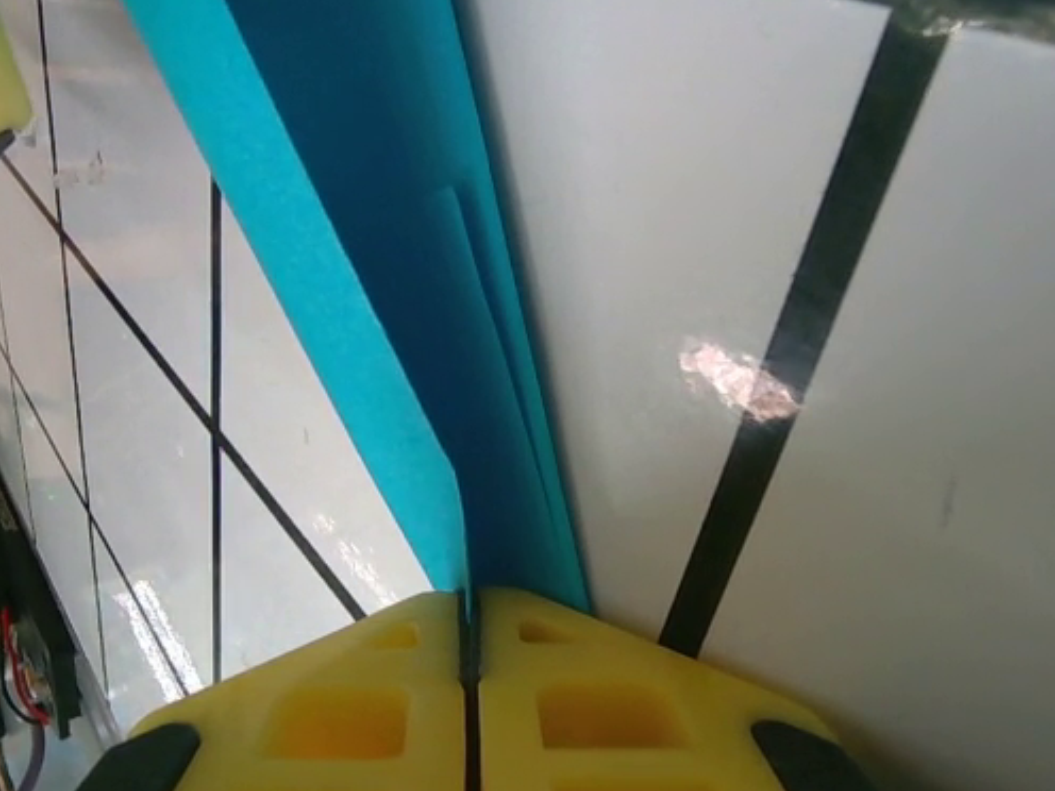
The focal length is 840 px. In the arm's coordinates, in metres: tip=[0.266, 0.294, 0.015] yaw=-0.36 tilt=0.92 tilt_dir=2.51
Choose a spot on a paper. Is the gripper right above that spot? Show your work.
Paper: at (326, 83)
Going straight down, the gripper lands at: (513, 615)
Error right in the image ≈ -0.013 m
Error up in the image ≈ 0.059 m
Image right, in the arm's axes = (cos(yaw), sin(yaw)) = (cos(-0.36), sin(-0.36)) = (0.936, -0.352)
Image up, in the arm's axes = (-sin(yaw), cos(yaw)) = (0.352, 0.936)
Move = error right × image right + error up × image up = -0.013 × (0.936, -0.352) + 0.059 × (0.352, 0.936) = (0.009, 0.060) m
Goal = tip + move = (0.266, 0.294) + (0.009, 0.060) = (0.275, 0.354) m
Length of the move = √(0.009² + 0.060²) = 0.061 m
Lined up (within 0.02 m)? 0.061 ≥ 0.02, so no
